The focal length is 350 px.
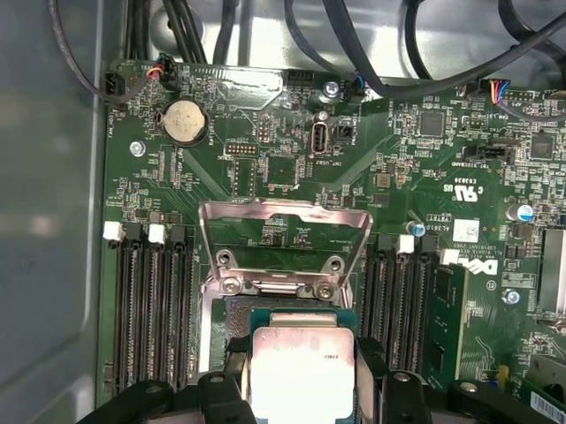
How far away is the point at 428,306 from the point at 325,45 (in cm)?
14.8

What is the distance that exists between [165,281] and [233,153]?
7.3 centimetres

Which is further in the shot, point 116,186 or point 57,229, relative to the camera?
point 116,186

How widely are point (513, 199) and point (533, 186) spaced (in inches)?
0.50

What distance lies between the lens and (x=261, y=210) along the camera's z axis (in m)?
0.175

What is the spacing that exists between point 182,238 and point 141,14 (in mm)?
126

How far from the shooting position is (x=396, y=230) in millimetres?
180

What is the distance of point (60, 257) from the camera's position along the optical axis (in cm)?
15.0

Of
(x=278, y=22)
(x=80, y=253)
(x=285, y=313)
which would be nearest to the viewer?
(x=285, y=313)

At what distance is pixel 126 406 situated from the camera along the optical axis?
0.093 m

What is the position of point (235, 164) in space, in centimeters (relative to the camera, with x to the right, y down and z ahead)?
(-2.4, -2.6, 17.7)

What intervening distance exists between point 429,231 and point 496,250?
37mm

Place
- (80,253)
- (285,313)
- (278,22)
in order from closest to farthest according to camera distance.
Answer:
(285,313), (80,253), (278,22)

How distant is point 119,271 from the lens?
0.176 m

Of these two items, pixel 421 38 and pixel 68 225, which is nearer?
pixel 68 225

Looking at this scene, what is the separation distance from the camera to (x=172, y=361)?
7.07 inches

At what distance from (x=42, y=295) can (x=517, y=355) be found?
0.755ft

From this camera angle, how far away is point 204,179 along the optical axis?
177 mm

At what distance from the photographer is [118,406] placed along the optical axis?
3.68 inches

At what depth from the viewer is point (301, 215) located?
7.01 inches

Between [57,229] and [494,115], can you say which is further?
[494,115]

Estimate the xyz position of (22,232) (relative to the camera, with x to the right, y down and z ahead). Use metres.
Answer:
(-0.095, 0.006, 0.126)

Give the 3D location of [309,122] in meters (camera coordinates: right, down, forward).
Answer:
(0.013, -0.048, 0.177)
